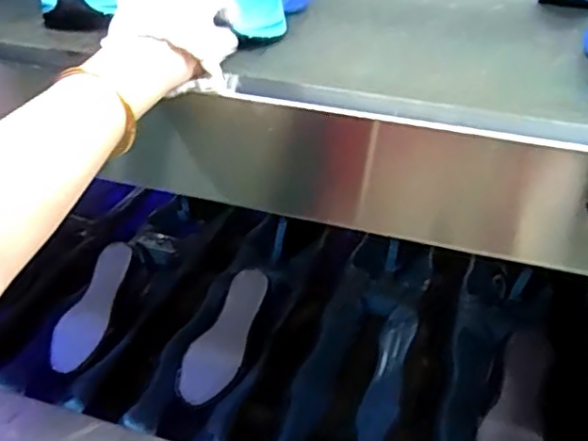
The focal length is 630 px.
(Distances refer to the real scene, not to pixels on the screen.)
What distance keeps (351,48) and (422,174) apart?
0.384 m

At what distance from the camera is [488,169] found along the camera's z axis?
2.919ft

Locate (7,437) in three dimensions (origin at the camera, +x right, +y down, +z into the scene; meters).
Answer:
(-0.322, 0.244, 0.701)

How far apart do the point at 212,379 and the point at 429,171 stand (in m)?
0.428

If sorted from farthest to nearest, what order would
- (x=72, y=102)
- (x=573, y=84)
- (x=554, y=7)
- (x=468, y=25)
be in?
(x=554, y=7) > (x=468, y=25) > (x=573, y=84) > (x=72, y=102)

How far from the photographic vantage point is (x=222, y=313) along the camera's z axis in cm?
89.4

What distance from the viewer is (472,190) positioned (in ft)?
2.997

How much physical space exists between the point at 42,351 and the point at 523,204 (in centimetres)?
71.2

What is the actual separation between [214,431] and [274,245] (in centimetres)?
40.1

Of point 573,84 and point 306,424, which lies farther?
point 306,424

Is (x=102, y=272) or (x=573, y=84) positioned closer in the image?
(x=573, y=84)

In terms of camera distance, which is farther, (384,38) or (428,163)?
(428,163)

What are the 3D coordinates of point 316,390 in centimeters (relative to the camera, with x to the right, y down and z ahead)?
(3.0, 23.1, 85.1)

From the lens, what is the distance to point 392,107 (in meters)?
0.437

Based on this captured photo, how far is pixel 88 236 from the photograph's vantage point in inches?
44.45

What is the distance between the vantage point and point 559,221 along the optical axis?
2.875 ft

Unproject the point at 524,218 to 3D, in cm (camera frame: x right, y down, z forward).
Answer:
(32.9, -0.3, 89.4)

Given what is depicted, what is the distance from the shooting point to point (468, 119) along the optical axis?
42.3cm

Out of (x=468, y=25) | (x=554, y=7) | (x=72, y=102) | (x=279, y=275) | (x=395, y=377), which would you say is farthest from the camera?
(x=279, y=275)

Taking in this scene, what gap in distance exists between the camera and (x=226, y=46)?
53.3 centimetres

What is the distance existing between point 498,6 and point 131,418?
68.0 centimetres

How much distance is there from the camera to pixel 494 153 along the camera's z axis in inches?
34.59

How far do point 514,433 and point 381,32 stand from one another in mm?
494
